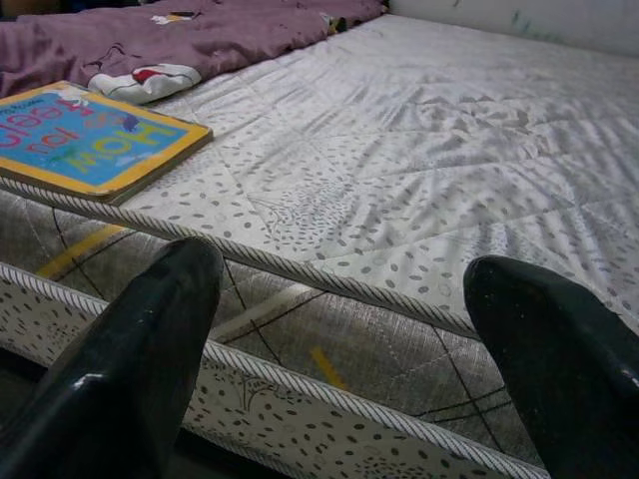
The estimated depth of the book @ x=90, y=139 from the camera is 381 millimeters.
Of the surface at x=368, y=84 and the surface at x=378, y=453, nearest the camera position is the surface at x=378, y=453.
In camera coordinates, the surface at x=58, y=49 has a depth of 480 millimeters.
